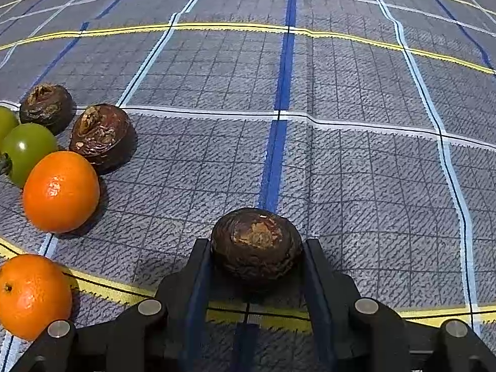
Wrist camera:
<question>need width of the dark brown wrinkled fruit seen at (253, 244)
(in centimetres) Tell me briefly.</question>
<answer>Close to 3.3cm.</answer>
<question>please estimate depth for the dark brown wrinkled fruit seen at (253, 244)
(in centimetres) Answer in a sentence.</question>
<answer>That's 10.6cm.</answer>
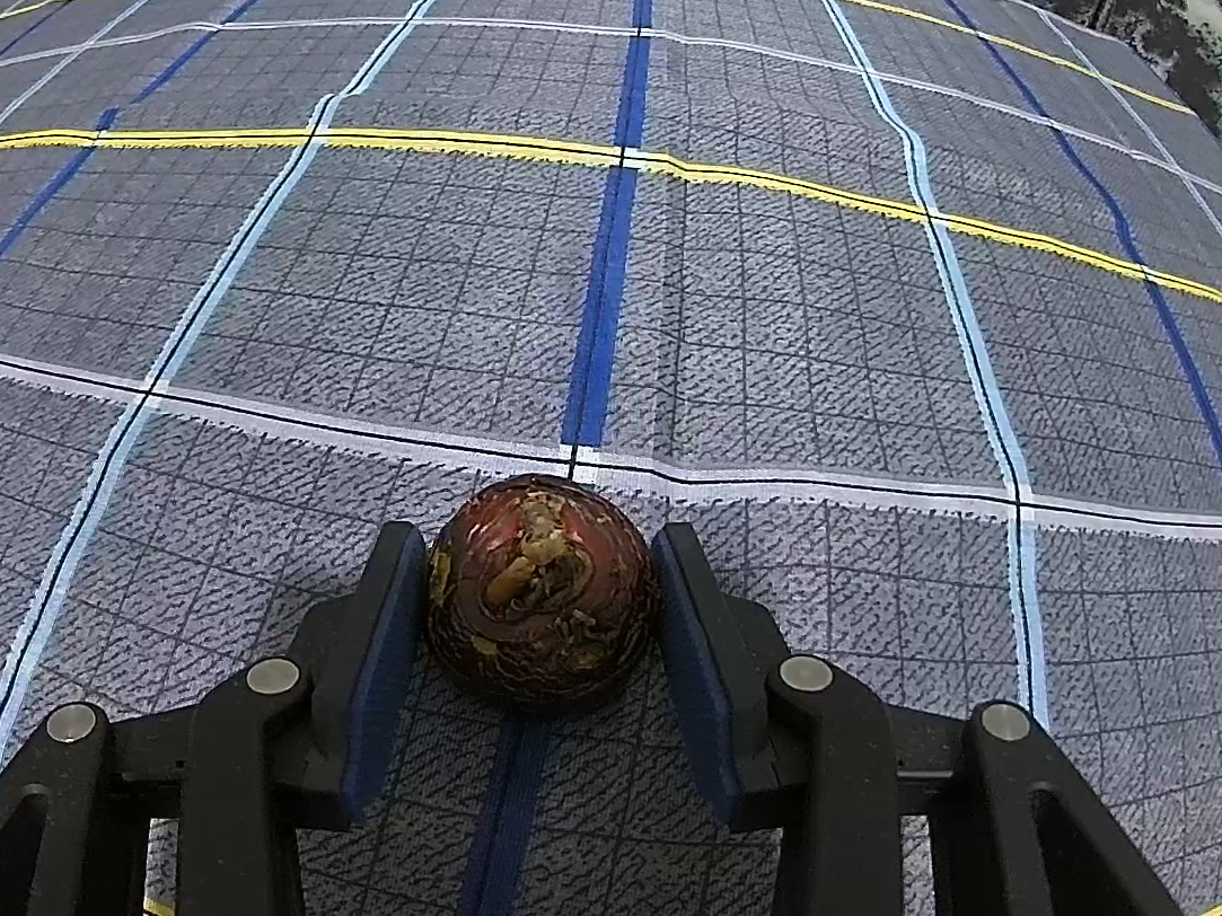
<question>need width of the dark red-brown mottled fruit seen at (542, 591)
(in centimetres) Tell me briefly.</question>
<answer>Close to 3.7cm.</answer>
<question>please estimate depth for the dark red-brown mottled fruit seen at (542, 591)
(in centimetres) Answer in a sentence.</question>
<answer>That's 9.9cm.</answer>
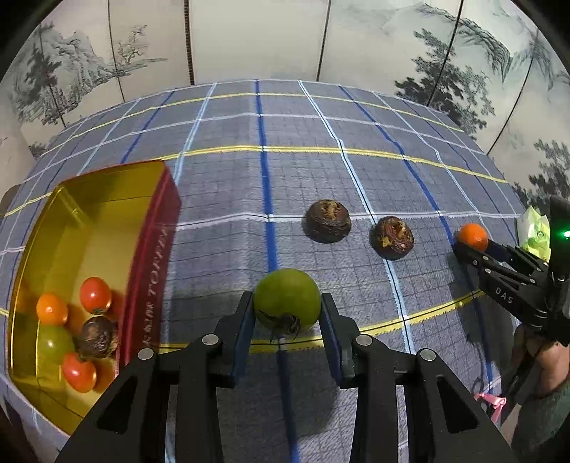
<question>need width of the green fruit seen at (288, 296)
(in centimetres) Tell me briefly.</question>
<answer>Close to 3.4cm.</answer>
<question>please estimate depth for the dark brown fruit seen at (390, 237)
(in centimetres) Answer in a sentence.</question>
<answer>That's 17.3cm.</answer>
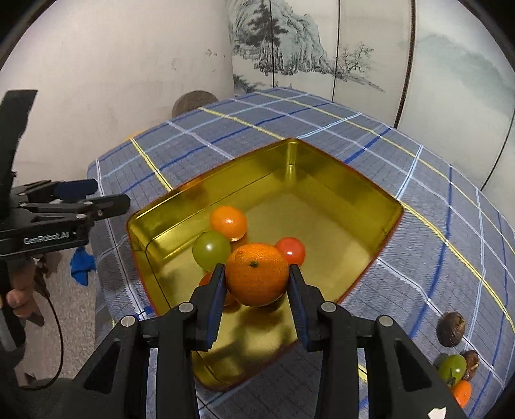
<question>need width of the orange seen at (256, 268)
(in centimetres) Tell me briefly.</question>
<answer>Close to 3.5cm.</answer>
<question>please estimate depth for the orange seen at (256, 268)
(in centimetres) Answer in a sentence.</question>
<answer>That's 10.1cm.</answer>
